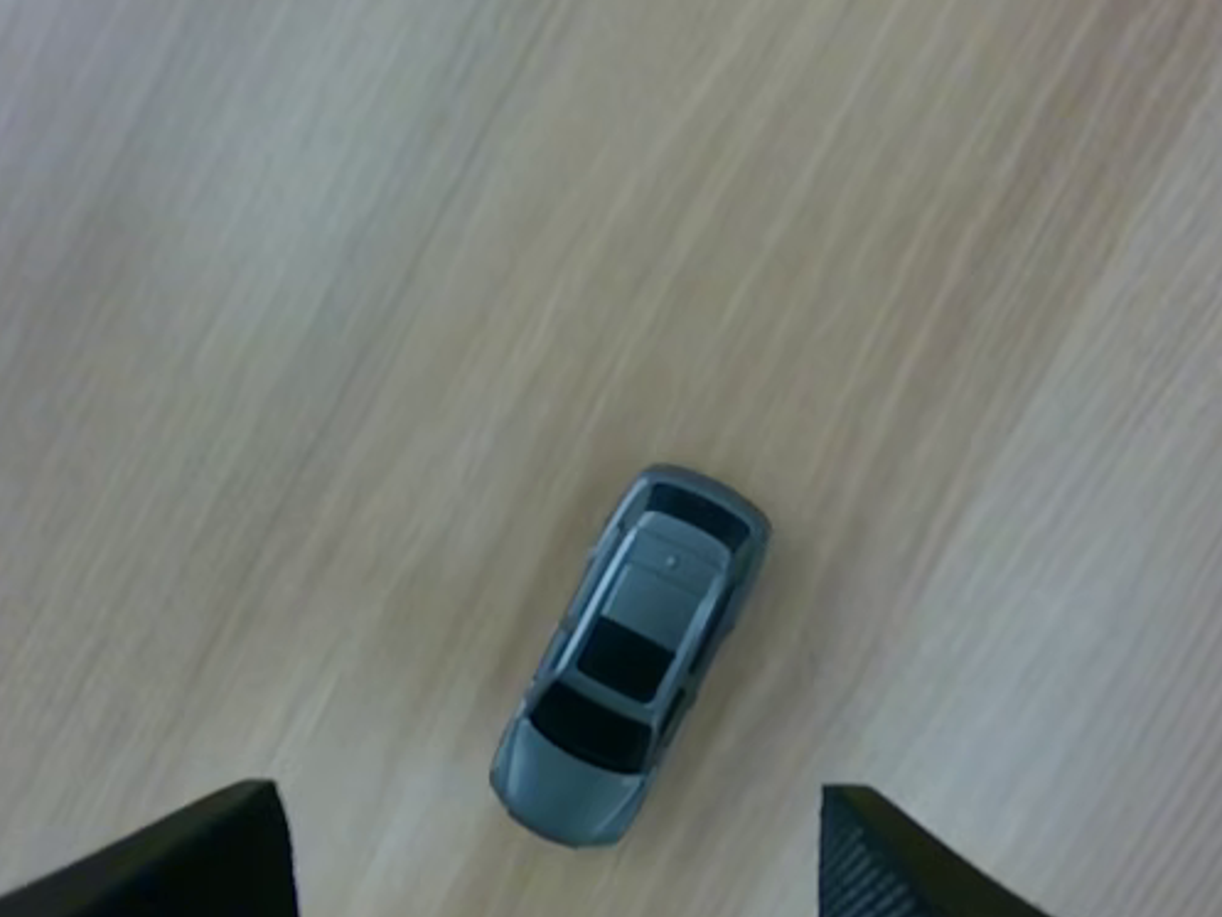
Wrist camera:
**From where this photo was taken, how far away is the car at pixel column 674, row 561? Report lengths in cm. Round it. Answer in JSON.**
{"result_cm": 15}

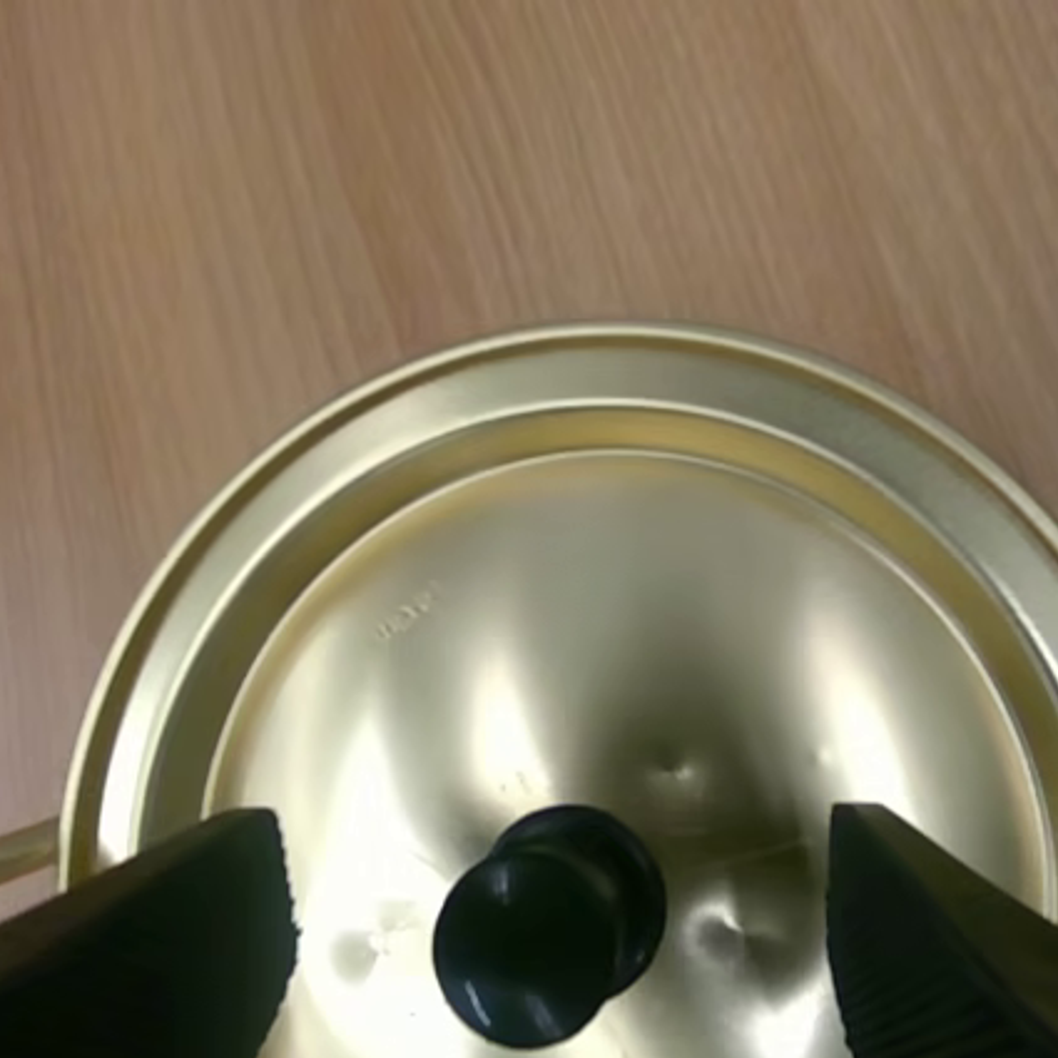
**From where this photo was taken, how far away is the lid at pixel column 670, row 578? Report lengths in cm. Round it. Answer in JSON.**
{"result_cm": 15}

